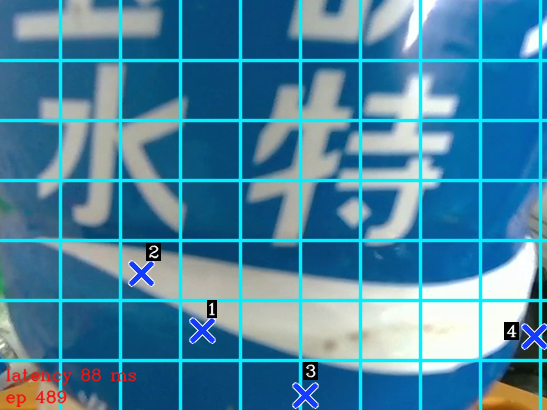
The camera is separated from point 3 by 0.05 metres.
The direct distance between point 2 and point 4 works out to 0.31 metres.
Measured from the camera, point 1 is 0.05 metres away.
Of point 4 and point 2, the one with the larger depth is point 4.
